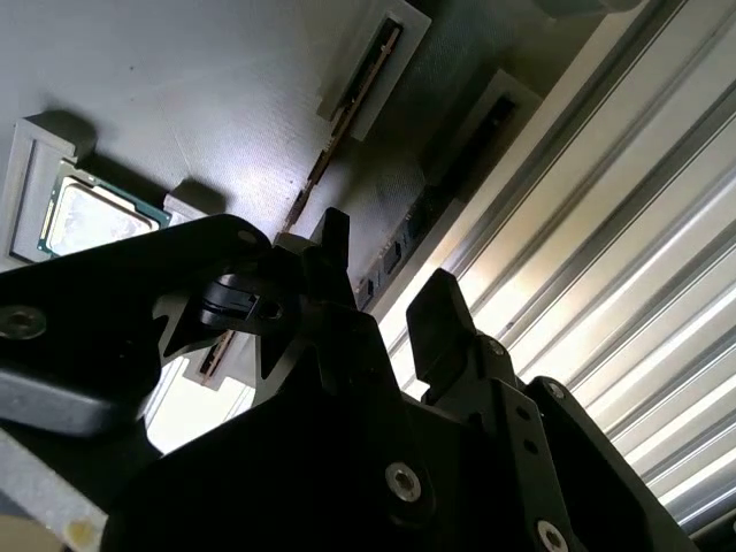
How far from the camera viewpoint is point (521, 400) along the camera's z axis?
0.095m

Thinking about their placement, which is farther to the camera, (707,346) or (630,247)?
(707,346)

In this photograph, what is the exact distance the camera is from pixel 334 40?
134 millimetres

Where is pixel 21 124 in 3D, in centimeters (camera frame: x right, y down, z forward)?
(-10.6, -4.6, 13.7)

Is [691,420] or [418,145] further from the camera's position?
[691,420]

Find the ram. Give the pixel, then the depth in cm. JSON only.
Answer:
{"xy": [365, 87], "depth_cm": 12.0}

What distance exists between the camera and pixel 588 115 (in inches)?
5.90

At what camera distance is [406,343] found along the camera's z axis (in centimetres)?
19.8

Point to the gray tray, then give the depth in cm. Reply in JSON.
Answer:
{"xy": [231, 93], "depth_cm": 14.2}

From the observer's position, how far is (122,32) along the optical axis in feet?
0.440

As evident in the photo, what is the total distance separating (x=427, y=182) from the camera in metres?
0.154

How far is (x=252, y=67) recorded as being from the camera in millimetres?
138

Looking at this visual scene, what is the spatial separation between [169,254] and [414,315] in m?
0.084

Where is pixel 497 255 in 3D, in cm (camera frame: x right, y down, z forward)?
(5.0, -0.8, 17.6)

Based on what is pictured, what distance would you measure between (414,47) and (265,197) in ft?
0.234

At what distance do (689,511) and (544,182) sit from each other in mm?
217

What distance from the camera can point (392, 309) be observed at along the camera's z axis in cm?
18.5

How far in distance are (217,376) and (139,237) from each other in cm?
8.8
